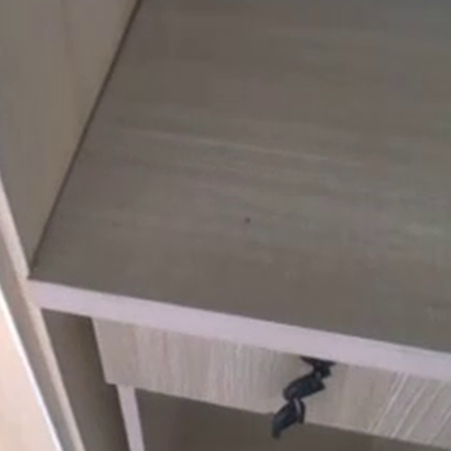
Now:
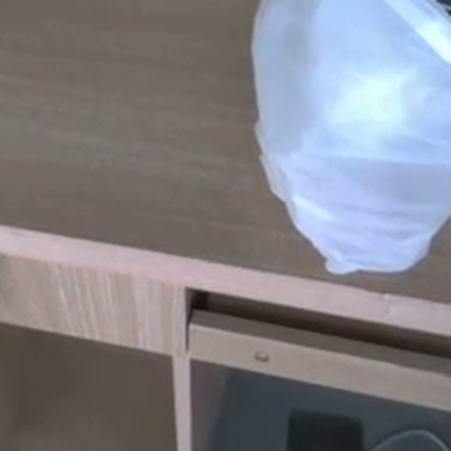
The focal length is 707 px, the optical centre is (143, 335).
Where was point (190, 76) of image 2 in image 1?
out of view
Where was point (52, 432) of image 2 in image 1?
out of view
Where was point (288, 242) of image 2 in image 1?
out of view
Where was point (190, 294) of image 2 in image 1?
out of view
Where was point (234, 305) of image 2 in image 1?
out of view
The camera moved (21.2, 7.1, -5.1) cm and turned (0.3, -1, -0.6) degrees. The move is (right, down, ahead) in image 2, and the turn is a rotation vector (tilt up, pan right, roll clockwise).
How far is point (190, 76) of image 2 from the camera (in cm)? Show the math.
In image 1: out of view, so can't triangulate
Estimated depth ≈ 45.5 cm
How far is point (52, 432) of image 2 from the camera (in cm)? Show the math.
In image 1: out of view, so can't triangulate
Estimated depth ≈ 90.6 cm
